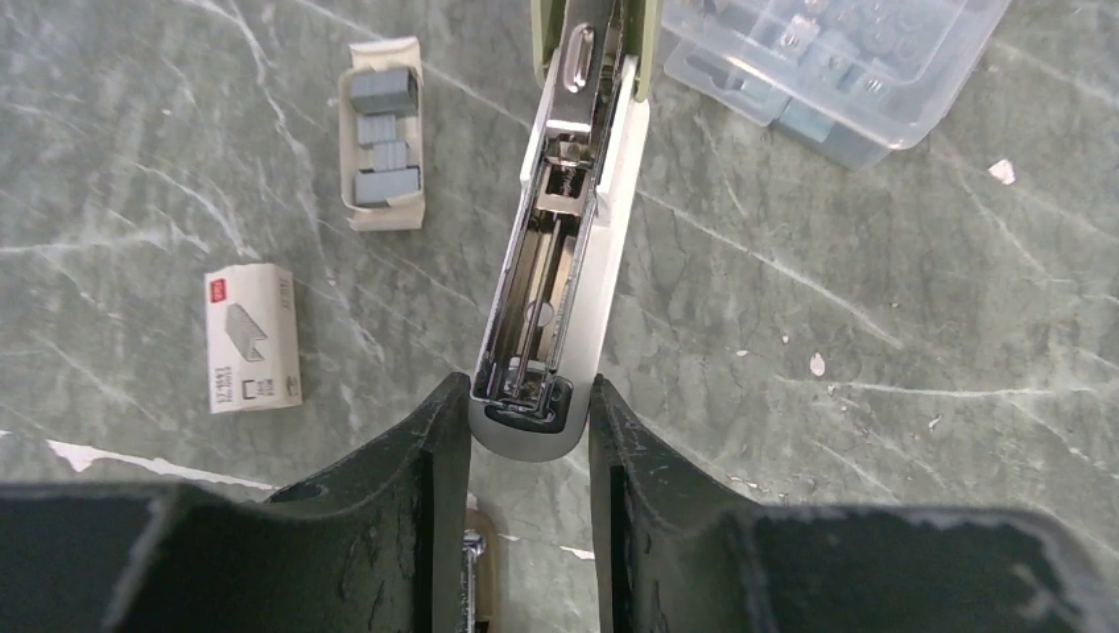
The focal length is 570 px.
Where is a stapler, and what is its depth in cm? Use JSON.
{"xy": [593, 33], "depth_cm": 12.7}
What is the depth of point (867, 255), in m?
0.220
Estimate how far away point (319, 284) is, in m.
0.233
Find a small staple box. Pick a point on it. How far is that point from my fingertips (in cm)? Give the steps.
Where the fingertips would meet: pixel (534, 387), depth ≈ 14.9 cm
Small staple box: pixel (250, 290), depth ≈ 21.3 cm
Ahead = object depth − fingertip depth = 21.3 − 14.9 = 6.4 cm
Right of the fingertips ≈ -11.0 cm
Down from the fingertips ≈ -2.8 cm
Total distance = √(ahead² + right² + down²) = √(6.4² + (-11.0)² + (-2.8)²) = 13.0 cm
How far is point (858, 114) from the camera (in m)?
0.192
